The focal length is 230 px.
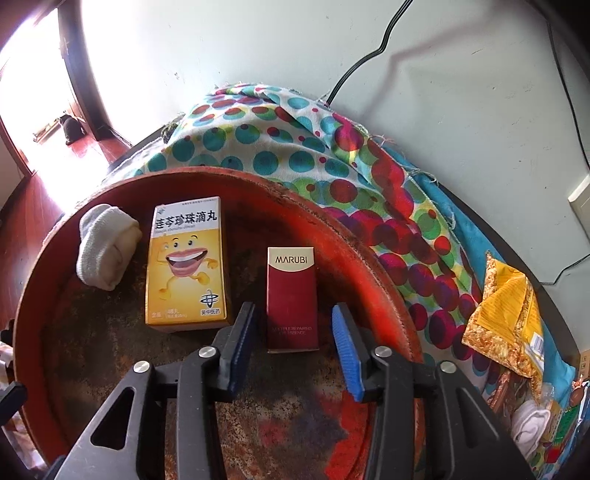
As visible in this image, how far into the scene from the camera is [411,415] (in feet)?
0.155

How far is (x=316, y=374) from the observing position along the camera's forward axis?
0.133 metres

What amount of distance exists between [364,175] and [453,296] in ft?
0.469

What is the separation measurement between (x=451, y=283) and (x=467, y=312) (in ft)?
0.111

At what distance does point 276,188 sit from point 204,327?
10.2 centimetres

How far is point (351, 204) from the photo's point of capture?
0.196 meters

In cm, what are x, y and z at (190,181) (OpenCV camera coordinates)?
(-7.9, -5.3, 15.4)

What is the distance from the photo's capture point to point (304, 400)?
0.124 m

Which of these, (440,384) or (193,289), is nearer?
(440,384)

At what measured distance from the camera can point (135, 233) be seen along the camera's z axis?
140mm

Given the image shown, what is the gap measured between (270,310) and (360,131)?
0.632ft

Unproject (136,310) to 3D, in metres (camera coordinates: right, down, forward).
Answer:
(-0.118, 0.045, 0.137)

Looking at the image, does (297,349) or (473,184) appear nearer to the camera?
(297,349)

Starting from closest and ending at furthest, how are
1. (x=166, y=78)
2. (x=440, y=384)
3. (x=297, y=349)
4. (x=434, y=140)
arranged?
(x=440, y=384) < (x=297, y=349) < (x=434, y=140) < (x=166, y=78)

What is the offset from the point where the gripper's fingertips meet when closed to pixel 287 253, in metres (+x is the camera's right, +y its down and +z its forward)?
(-0.005, -0.035, 0.008)

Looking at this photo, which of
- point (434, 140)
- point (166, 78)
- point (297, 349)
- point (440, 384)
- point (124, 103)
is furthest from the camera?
point (124, 103)

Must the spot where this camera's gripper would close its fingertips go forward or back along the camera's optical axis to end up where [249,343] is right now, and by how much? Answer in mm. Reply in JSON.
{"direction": "back", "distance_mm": 36}

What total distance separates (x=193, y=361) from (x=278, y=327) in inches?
2.20

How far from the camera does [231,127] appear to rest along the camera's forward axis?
19.3cm

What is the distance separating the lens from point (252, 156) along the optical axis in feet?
0.661

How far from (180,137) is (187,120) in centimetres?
4.0

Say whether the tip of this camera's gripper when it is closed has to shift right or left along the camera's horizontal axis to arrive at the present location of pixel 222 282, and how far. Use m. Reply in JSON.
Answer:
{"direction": "left", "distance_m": 0.042}

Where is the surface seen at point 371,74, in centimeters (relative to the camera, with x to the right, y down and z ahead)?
(9.0, -20.6, 19.5)

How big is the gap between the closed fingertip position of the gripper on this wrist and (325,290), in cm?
3.7

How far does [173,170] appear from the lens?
0.503 feet

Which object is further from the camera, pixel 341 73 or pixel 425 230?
pixel 341 73

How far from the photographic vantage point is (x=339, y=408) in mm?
122
